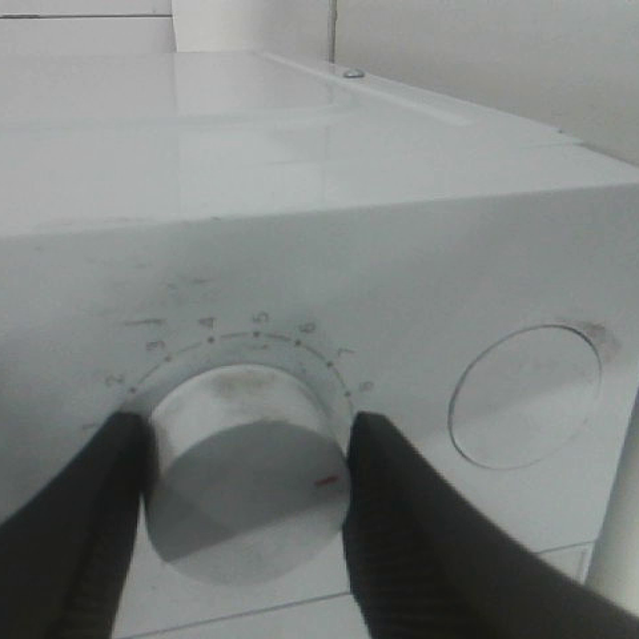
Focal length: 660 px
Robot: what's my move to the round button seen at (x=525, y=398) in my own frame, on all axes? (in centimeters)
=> right: 6, up: 1, forward: 2
